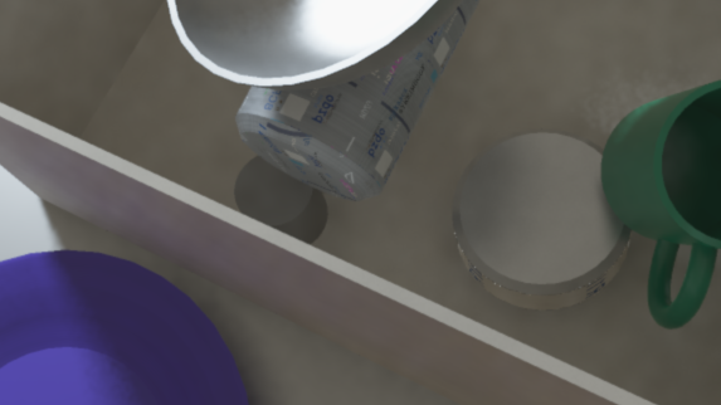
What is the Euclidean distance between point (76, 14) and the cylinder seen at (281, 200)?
approx. 15.2 centimeters
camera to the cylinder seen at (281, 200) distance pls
approx. 54.0 centimeters
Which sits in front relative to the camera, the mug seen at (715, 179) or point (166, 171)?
the mug seen at (715, 179)
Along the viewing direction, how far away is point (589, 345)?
approx. 53.0 centimeters
